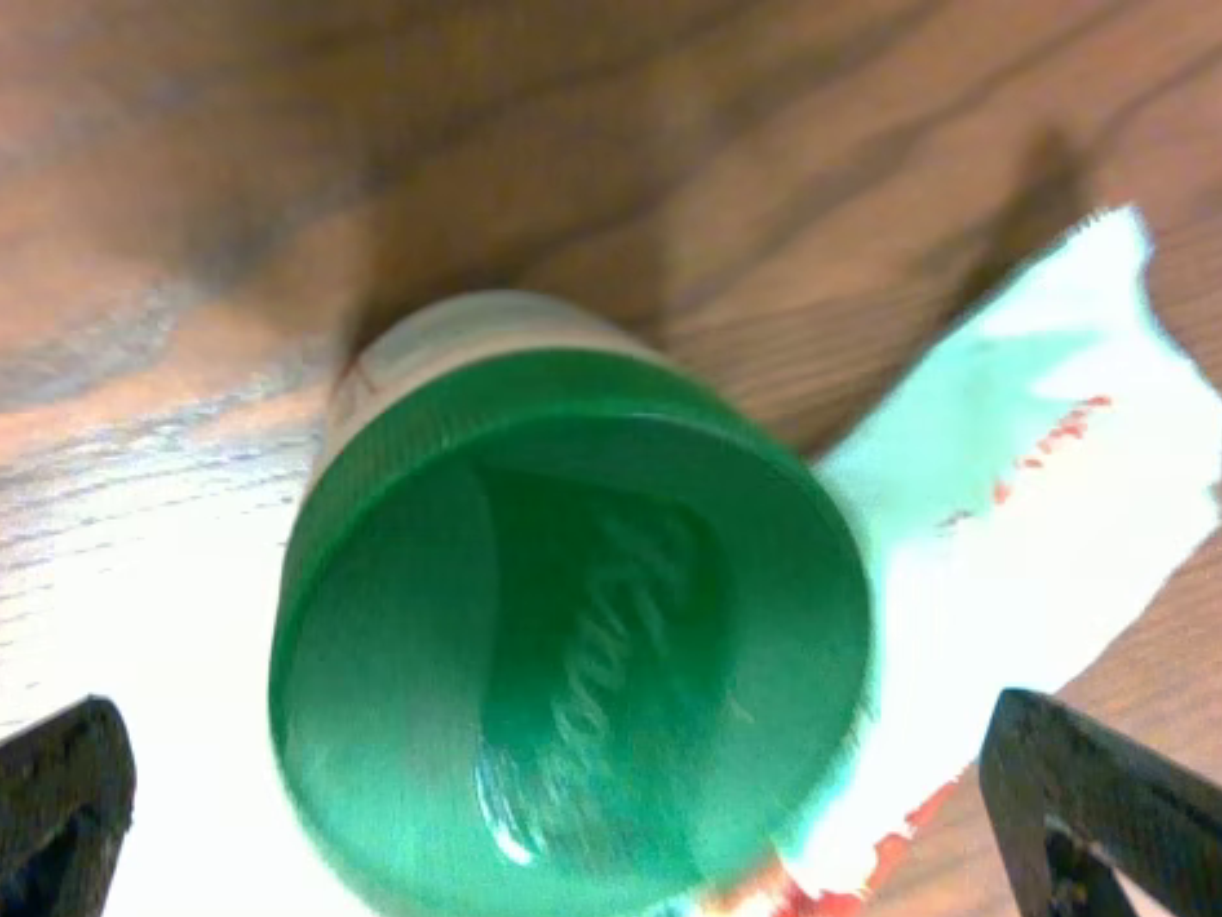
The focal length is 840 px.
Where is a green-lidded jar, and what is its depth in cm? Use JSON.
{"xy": [569, 667], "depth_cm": 8.6}
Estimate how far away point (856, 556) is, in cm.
8.7
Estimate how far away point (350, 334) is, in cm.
15.3
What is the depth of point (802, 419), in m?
0.17
